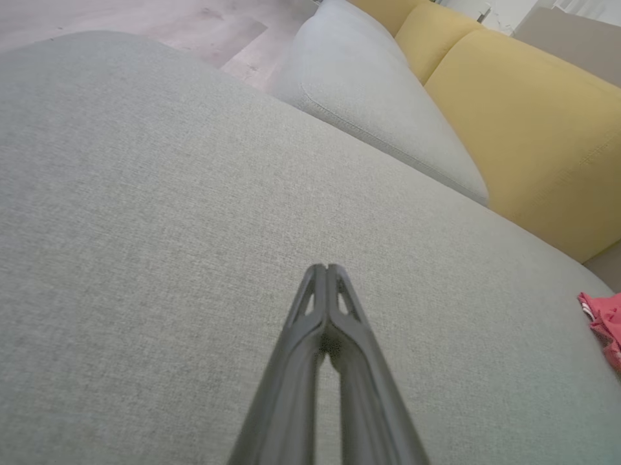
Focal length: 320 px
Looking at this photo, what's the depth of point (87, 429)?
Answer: 0.129 m
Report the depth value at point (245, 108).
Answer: 0.360 m
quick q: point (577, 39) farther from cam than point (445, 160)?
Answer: Yes
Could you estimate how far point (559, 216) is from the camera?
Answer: 0.709 m
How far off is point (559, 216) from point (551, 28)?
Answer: 1.206 m
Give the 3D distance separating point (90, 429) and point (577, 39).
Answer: 1.781 m
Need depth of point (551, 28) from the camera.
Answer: 1.361 m
